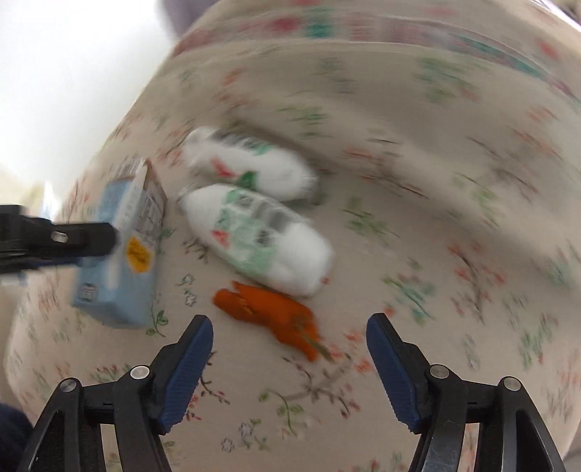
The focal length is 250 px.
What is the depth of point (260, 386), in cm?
13.9
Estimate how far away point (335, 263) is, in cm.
16.0
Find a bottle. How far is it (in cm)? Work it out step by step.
Position in the image: (271, 244)
Opposite edges: (234, 266), (274, 200)
Size in the image = sqrt((274 - 234)**2 + (266 - 200)**2) = 77 px
True size ~ 4.8 cm
Depth = focal length * true size / size in the image = 250 * 4.8 / 77 = 15.6 cm
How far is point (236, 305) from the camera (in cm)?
15.0
